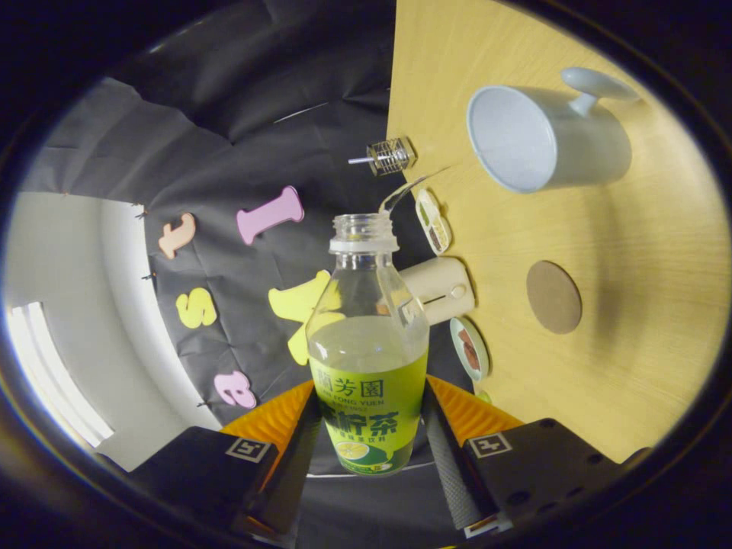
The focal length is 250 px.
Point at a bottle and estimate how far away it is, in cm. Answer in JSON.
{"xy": [367, 322], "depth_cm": 9.5}
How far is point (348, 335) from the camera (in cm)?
9.4
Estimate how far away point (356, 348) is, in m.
0.092
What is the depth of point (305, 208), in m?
0.825
